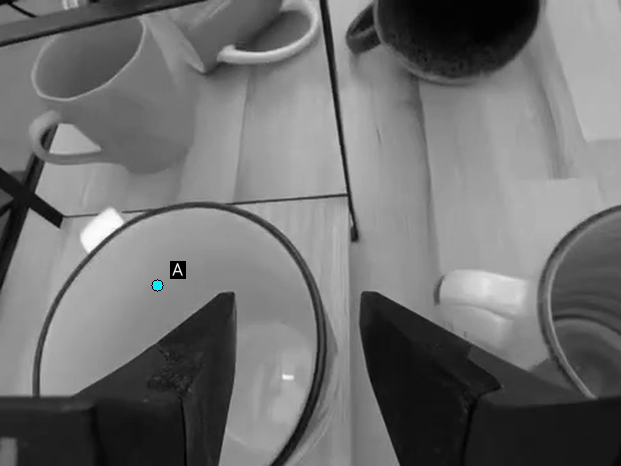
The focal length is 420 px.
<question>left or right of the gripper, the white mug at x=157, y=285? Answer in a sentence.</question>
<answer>I'd say left.</answer>
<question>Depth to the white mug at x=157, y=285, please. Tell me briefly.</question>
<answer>Looks like 14.7 cm.</answer>
